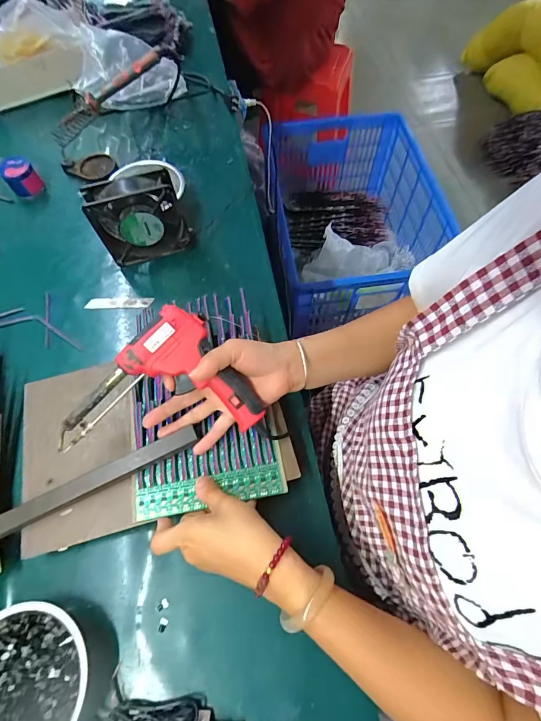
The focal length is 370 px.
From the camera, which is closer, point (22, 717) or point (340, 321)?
point (22, 717)

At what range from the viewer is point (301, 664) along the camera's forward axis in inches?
14.01

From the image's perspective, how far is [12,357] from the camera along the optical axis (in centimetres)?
51.7

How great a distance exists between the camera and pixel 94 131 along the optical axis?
0.73 meters

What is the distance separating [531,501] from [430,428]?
0.256ft

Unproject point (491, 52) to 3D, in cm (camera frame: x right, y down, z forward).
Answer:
(100.6, -140.0, 168.0)

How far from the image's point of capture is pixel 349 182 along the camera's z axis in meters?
1.37

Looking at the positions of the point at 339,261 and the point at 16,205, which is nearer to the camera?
the point at 16,205

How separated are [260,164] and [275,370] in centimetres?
111.3

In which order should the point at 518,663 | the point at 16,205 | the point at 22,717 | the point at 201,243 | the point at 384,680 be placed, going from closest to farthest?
1. the point at 518,663
2. the point at 384,680
3. the point at 22,717
4. the point at 201,243
5. the point at 16,205

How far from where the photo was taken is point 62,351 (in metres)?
0.52

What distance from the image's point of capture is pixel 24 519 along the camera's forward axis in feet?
1.25

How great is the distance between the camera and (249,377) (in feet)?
1.31

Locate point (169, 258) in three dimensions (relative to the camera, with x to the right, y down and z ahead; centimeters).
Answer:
(-16.0, -16.2, 58.6)

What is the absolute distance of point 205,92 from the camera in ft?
2.50

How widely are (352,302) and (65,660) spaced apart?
89.7 cm

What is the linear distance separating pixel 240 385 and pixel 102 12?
3.137 feet

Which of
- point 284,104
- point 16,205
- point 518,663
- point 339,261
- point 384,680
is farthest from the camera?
point 284,104

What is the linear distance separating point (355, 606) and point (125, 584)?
0.24 m

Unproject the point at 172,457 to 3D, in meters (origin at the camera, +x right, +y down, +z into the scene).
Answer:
(-0.110, 0.108, 0.415)

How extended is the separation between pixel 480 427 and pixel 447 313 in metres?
0.08

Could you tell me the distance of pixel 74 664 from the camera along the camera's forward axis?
343 millimetres

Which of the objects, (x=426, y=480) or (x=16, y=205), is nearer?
(x=426, y=480)
